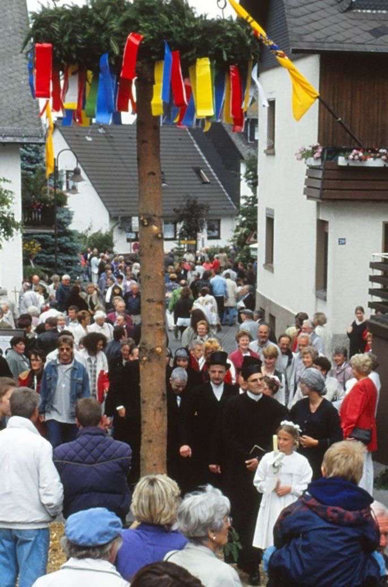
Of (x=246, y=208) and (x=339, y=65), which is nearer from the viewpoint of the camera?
(x=339, y=65)

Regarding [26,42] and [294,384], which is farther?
[294,384]

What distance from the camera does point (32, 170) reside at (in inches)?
1789

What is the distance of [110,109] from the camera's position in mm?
7984

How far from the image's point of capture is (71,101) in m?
8.08

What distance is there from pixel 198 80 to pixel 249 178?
40.1 m

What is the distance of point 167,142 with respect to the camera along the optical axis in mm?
76250

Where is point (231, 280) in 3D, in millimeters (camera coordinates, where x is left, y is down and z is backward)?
(-1028, -353, -33188)

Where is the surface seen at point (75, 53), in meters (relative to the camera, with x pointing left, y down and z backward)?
(0.77, -1.57, -7.80)

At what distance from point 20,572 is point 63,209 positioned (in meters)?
39.5

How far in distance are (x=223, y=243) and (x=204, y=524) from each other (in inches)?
2707

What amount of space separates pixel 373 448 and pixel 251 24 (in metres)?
5.36

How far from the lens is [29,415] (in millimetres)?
7523

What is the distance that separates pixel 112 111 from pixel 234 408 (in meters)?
2.82

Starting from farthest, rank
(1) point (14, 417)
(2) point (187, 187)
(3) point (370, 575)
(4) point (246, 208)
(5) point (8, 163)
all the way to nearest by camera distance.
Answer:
(2) point (187, 187) > (4) point (246, 208) > (5) point (8, 163) > (1) point (14, 417) > (3) point (370, 575)

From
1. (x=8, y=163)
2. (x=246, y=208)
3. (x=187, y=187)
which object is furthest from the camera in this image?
(x=187, y=187)

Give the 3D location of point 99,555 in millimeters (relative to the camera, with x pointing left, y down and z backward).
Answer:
(406, 1120, -5121)

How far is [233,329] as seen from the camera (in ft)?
107

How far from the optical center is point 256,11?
97.2 ft

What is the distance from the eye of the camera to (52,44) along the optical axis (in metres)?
7.80

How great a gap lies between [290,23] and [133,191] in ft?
153

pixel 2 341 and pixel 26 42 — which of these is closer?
pixel 26 42

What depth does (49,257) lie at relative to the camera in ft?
143
